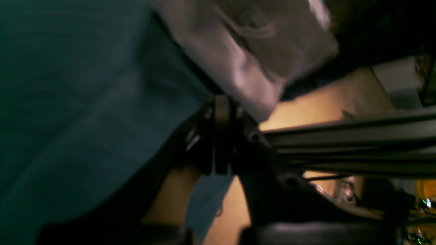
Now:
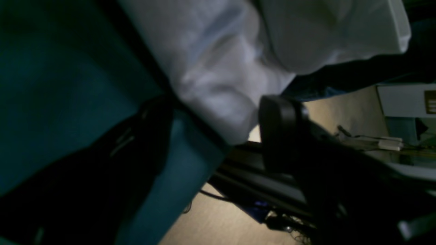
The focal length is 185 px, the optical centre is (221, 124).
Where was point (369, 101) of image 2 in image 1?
[365, 82]
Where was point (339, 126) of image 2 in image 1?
[343, 111]
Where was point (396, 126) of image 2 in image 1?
[400, 99]
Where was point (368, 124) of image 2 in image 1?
[372, 104]
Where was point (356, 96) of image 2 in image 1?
[352, 81]
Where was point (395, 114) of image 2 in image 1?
[395, 87]
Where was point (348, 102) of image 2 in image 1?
[345, 88]
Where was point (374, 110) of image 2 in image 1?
[374, 89]
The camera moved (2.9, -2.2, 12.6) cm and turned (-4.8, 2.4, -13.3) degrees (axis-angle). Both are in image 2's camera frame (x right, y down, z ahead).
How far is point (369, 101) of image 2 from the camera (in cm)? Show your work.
Match in image 1: (365, 82)
Lens distortion: small
With the camera's turn undone = (365, 82) rotated by (4.8, -2.4, 13.3) degrees = (362, 100)
Shift in x = 362 - 369 = -7 px, too small to triangulate
Depth ≈ 218.4 cm
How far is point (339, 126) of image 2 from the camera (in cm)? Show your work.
Match in image 1: (343, 111)
Lens distortion: small
With the camera's turn undone = (343, 111) rotated by (4.8, -2.4, 13.3) degrees = (334, 123)
Shift in x = 334 - 339 = -5 px, too small to triangulate
Depth ≈ 182.5 cm
